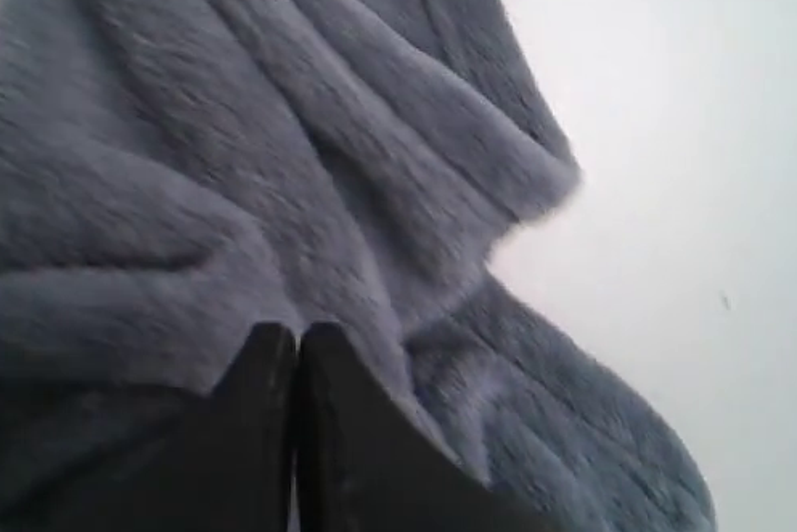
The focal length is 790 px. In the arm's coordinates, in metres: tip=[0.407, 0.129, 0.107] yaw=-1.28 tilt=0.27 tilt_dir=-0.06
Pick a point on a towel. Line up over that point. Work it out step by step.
Towel: pixel (264, 108)
Going straight down, the gripper lands at: (246, 274)
Offset right in the image: about 0.001 m
Offset up in the image: about 0.049 m
Image right, in the arm's axes = (cos(yaw), sin(yaw)) = (cos(-1.28), sin(-1.28)) = (0.287, -0.958)
Image up, in the arm's axes = (-sin(yaw), cos(yaw)) = (0.958, 0.287)
Move = offset right * image right + offset up * image up = 0.001 * (0.287, -0.958) + 0.049 * (0.958, 0.287) = (0.047, 0.013) m
Target = tip + move = (0.407, 0.129) + (0.047, 0.013) = (0.454, 0.142) m
Length of the move = sqrt(0.047^2 + 0.013^2) = 0.049 m
Lined up before the move (within 0.02 m)? 0.049 >= 0.02, so no
